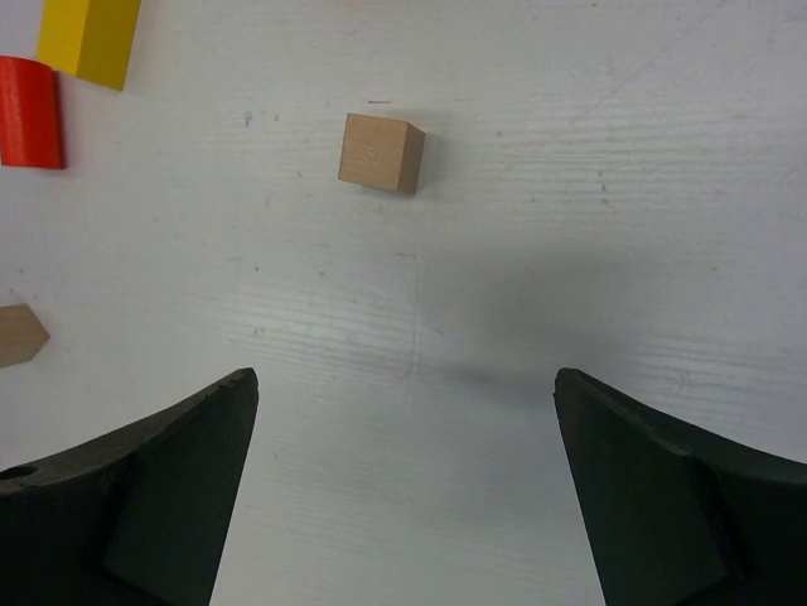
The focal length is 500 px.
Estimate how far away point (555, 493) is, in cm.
20.5
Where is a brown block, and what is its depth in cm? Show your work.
Position in the image: (382, 148)
Endpoints: (343, 146), (420, 159)
Apparent size = √((420 - 343)² + (159 - 146)²) = 78 px
Actual size ≈ 3.0 cm
Depth = focal length × actual size / apparent size = 500 × 3.0 / 78 = 19.2 cm
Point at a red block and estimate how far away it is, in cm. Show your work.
Position in the image: (29, 97)
Endpoints: (31, 61), (31, 166)
Apparent size = 166 - 61 = 105 px
Actual size ≈ 4.9 cm
Depth = focal length × actual size / apparent size = 500 × 4.9 / 105 = 23.3 cm
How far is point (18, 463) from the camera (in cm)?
30.7
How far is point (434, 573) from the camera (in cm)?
22.8
